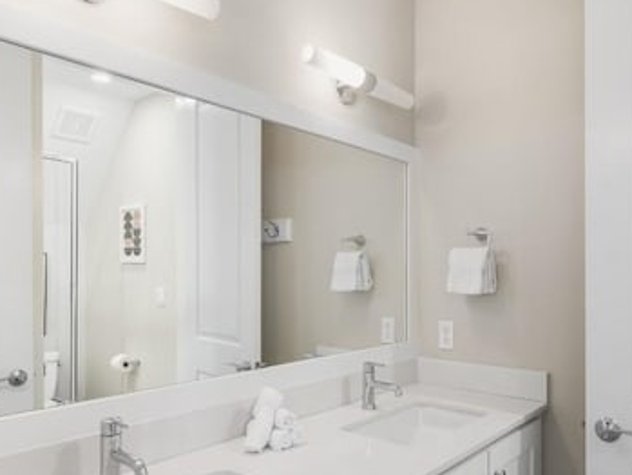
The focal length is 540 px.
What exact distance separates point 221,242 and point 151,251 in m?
0.23

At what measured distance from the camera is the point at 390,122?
2.16 metres

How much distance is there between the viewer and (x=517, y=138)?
1.95 meters

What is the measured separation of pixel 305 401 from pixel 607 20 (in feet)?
4.65

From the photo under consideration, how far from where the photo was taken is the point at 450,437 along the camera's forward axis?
1455 mm

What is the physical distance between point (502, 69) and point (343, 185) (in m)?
0.75

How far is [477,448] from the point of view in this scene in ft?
4.57

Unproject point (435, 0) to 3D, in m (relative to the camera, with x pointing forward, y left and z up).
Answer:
(2.26, -0.50, 0.96)

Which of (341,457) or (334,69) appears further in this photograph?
(334,69)

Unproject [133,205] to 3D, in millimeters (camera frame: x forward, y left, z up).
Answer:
(1424, 448, 73)

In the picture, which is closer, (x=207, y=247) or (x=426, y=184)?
(x=207, y=247)

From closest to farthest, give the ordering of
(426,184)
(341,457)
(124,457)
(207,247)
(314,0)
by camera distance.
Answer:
(124,457) → (341,457) → (207,247) → (314,0) → (426,184)

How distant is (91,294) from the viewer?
132 cm

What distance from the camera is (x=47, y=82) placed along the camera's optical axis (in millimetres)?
1264

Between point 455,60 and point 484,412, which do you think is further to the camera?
point 455,60

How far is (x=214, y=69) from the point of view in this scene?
1.58 m

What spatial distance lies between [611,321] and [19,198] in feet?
4.77

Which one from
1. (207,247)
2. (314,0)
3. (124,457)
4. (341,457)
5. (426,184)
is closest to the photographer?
(124,457)

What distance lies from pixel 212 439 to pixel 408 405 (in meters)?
0.73

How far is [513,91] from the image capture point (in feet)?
6.50

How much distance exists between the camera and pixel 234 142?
1638 millimetres

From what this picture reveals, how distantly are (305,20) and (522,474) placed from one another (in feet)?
5.43

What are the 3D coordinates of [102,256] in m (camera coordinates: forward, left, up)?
(1.34, 0.50, -0.05)
